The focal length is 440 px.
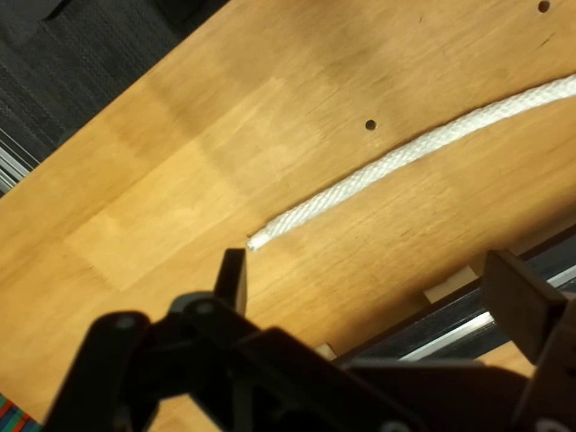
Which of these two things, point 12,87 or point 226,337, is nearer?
point 226,337

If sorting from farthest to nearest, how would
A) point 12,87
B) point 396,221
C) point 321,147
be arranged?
point 12,87 → point 396,221 → point 321,147

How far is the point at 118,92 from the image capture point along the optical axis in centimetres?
109.4

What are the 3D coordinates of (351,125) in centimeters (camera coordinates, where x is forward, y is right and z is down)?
(38.9, 5.6, -8.0)

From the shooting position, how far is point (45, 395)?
0.518 metres

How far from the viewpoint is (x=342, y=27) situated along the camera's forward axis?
0.359 meters

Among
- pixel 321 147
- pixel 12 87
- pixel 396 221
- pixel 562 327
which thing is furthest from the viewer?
pixel 12 87

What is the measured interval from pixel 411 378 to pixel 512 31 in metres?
0.357

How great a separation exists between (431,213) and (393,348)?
132 millimetres

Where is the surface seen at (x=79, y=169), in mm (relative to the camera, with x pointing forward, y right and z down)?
(410, -195, -43)

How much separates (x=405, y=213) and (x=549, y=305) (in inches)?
11.73

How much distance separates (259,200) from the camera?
418 mm

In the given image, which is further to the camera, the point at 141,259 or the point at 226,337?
the point at 141,259

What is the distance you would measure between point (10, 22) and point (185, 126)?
942mm

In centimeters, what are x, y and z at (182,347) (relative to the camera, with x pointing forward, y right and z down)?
(11.1, -2.7, 3.3)

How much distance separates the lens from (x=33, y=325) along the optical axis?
0.480 meters

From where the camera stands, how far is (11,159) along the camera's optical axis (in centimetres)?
114.0

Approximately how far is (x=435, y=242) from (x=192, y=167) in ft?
0.799

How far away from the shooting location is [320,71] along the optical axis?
1.222ft

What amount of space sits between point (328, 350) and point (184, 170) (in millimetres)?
244

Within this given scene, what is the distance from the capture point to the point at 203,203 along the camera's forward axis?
421mm

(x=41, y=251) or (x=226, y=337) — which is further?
(x=41, y=251)

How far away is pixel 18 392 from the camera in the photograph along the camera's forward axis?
518 millimetres
